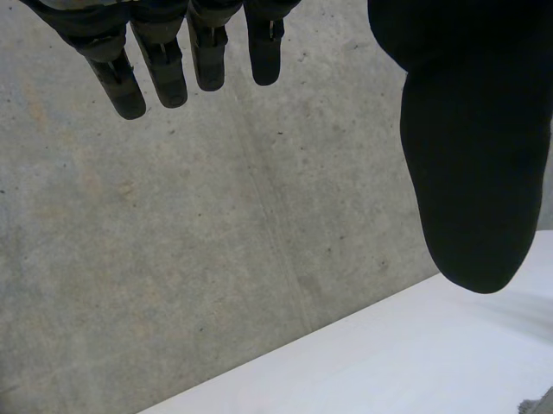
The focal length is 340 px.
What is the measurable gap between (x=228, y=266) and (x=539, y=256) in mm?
688

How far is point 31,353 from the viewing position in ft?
1.967

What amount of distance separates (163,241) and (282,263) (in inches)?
9.55

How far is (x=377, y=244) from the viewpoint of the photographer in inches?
30.31

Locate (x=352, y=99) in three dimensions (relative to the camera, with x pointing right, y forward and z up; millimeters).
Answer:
(169, 759, 248)

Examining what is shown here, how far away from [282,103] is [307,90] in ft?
0.208

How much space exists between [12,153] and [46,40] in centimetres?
21.4

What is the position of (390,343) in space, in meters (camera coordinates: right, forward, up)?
(0.202, 0.600, -0.239)

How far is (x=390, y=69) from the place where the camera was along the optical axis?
2.571ft

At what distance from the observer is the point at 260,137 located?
2.316 ft

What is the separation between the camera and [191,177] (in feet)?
2.198

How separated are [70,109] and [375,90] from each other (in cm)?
63.0

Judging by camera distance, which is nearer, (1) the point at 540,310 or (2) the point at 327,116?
(1) the point at 540,310

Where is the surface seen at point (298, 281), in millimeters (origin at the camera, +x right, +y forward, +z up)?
(45, 723, -153)

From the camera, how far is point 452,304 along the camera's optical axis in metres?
0.670

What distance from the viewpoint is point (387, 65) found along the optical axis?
2.564 ft

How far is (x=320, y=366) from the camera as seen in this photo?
1.965 feet

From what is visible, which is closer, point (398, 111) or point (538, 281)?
point (538, 281)

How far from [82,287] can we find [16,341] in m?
0.138

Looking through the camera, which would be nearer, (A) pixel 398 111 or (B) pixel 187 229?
(B) pixel 187 229

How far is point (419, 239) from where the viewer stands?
2.621 feet
